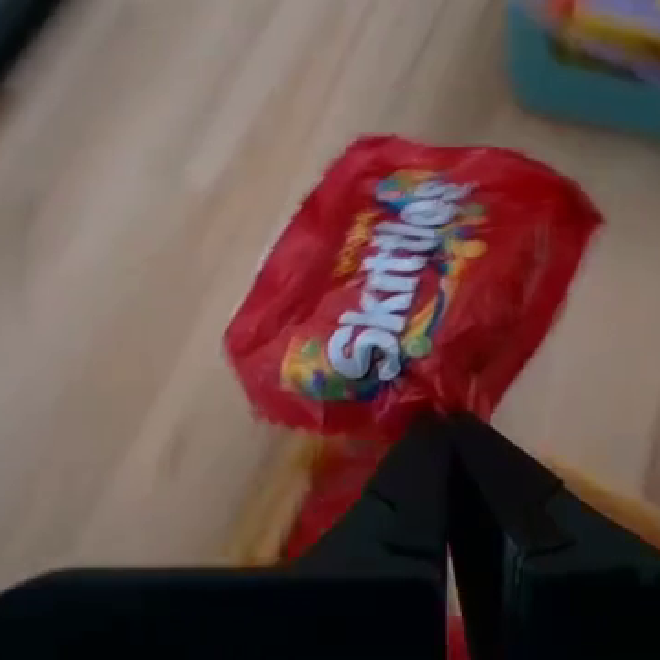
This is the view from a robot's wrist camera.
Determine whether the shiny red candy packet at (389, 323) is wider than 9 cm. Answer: No
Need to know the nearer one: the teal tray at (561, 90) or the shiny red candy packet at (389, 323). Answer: The shiny red candy packet is nearer the lens.
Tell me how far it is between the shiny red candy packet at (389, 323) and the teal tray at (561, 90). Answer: I'd say 20.9 cm.
